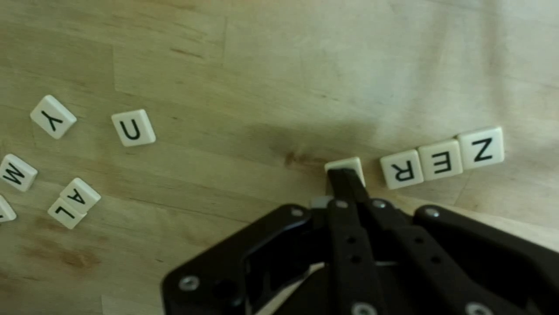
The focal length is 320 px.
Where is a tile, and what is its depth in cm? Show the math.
Pixel: (400, 164)
Edge pixels: (383, 174), (420, 165)
Size in the image = √((420 − 383)² + (174 − 165)²) = 38 px
Actual size ≈ 1.9 cm
Distance from the camera = focal length × actual size / size in the image = 320 × 1.9 / 38 = 16.0 cm
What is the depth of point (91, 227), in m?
0.215
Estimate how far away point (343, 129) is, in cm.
16.4
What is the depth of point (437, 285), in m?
0.076
